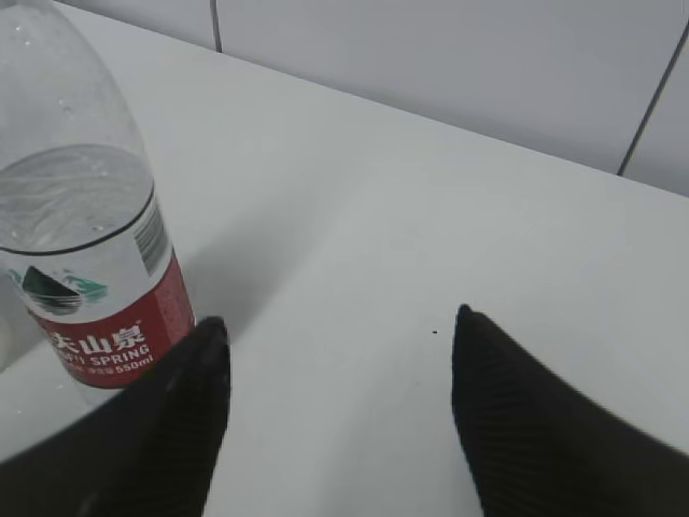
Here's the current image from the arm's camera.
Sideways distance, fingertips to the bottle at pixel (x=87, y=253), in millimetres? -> 87 left
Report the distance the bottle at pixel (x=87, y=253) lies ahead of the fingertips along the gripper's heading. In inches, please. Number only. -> 2.7
